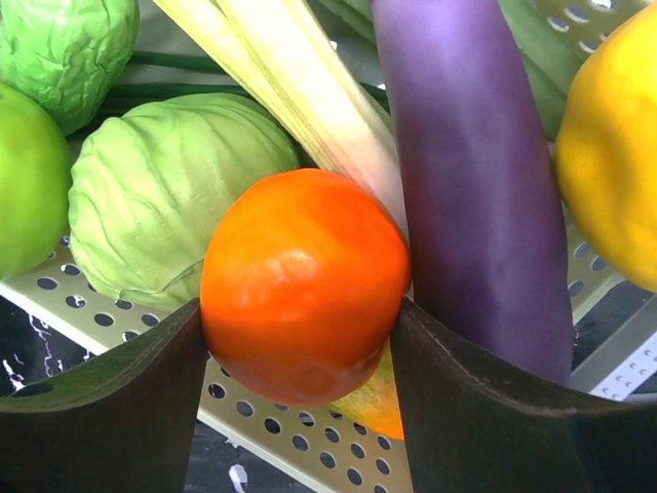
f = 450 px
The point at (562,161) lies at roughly 13 centimeters from the camera.
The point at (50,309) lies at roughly 18 centimeters from the camera.
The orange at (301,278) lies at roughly 12 centimeters from the camera.
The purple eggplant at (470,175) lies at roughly 12 centimeters from the camera.
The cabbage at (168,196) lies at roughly 14 centimeters from the camera.
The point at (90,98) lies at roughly 18 centimeters from the camera.
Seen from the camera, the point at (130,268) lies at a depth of 14 centimeters.
